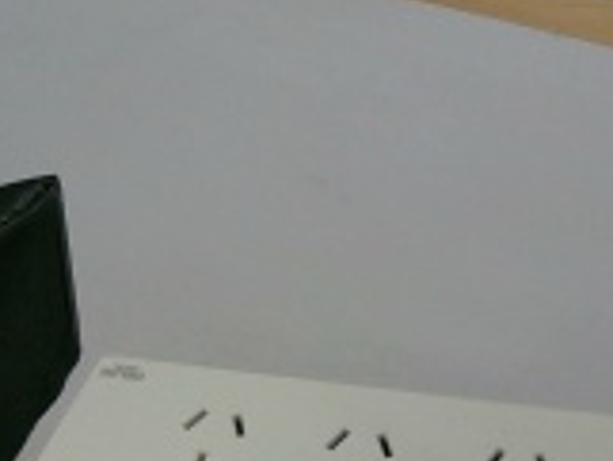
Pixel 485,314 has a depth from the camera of 0.299 metres.
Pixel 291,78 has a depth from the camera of 0.450 metres.
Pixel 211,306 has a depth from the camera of 0.325 metres.
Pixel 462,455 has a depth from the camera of 0.230 metres.
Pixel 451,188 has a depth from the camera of 0.356 metres.
